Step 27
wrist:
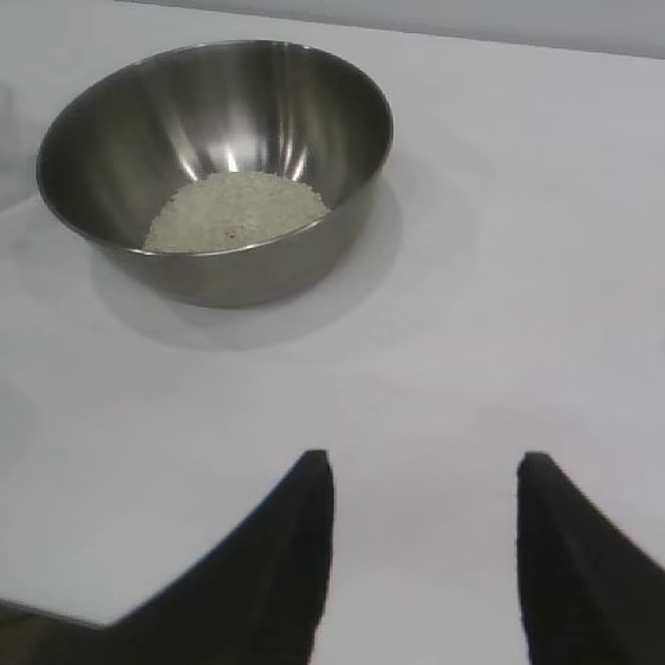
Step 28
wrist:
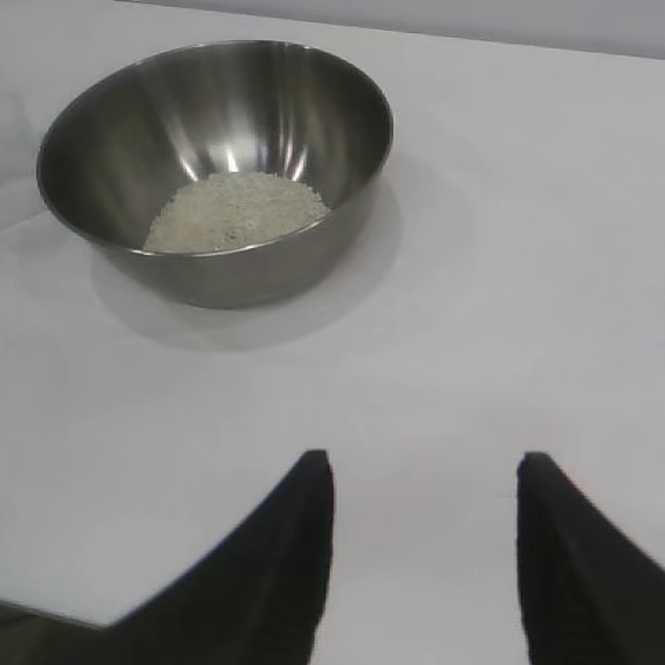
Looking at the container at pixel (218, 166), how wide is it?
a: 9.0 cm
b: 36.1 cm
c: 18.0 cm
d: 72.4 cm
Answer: c
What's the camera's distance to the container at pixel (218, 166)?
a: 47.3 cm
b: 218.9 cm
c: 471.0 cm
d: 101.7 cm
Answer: a
